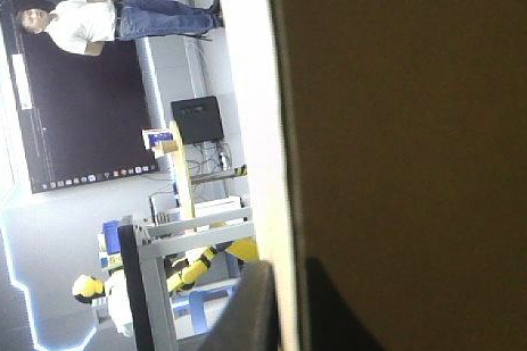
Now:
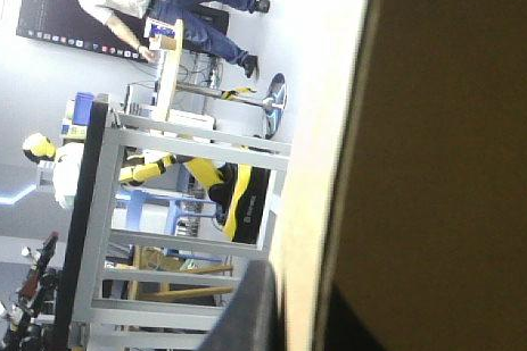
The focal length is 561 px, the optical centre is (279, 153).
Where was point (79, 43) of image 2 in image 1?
[91, 178]
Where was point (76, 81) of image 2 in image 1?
[101, 213]
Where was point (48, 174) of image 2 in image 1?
[103, 310]
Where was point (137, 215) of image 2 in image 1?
[201, 316]
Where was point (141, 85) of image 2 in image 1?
[161, 193]
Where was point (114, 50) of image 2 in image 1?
[125, 171]
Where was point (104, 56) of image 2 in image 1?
[118, 180]
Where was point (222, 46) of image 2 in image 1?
[220, 127]
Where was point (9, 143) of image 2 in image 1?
[60, 295]
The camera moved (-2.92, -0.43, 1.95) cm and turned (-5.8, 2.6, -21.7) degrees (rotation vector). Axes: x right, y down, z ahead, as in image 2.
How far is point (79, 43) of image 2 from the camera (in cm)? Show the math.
Same point in image 1: (91, 178)
Lens distortion: small
Without the rotation = (91, 178) rotated by (5.8, -2.6, 21.7) degrees = (76, 45)
Disparity in x = 76 - 79 = -3 px, too small to triangulate
Estimated depth ≈ 480.2 cm
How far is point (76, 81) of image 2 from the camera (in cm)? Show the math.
Same point in image 1: (101, 213)
Lens distortion: small
Without the rotation = (101, 213) rotated by (5.8, -2.6, 21.7) degrees = (74, 82)
Disparity in x = 74 - 76 = -2 px, too small to triangulate
Estimated depth ≈ 479.9 cm
